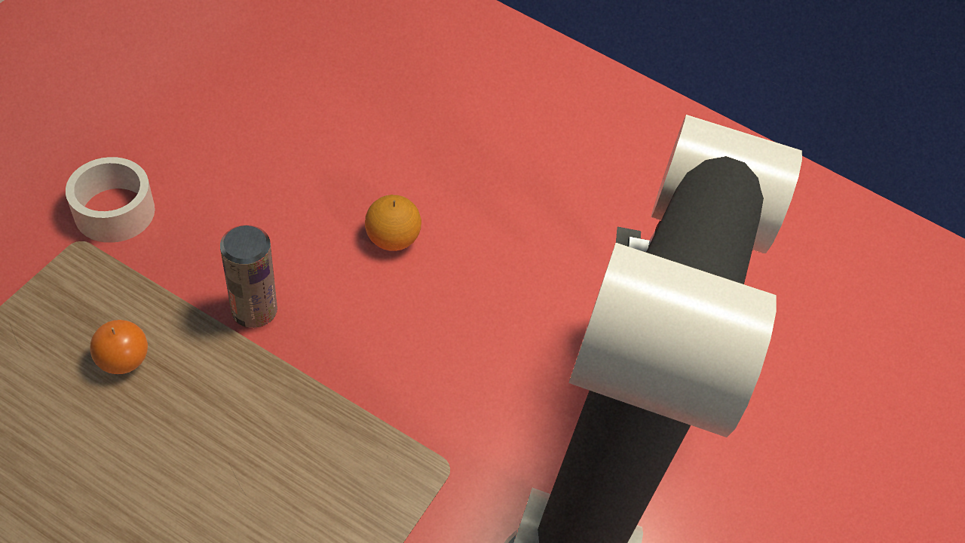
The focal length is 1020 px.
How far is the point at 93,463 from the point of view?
1.068m

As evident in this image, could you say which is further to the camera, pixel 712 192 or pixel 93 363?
pixel 93 363

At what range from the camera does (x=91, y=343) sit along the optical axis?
110.3cm

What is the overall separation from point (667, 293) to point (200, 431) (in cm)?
63.8

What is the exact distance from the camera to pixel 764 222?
2.997ft

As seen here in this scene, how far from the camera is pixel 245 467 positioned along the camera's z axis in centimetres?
108.2

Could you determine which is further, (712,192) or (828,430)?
(828,430)

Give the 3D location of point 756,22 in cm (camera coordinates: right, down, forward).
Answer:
(71.8, -65.2, 267.1)

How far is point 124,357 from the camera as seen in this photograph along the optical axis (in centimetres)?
109.6

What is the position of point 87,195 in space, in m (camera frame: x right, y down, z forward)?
(-0.489, -0.094, 1.262)

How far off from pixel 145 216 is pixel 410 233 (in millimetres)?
323

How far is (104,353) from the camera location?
1092mm

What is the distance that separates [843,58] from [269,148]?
179.5 cm

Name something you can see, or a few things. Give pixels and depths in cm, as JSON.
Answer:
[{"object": "can", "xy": [249, 275], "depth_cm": 109.8}]

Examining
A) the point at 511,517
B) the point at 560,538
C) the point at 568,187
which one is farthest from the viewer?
the point at 568,187

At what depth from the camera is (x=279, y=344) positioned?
117.8 centimetres

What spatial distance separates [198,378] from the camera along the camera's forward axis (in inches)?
44.81

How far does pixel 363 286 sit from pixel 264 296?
0.139 meters
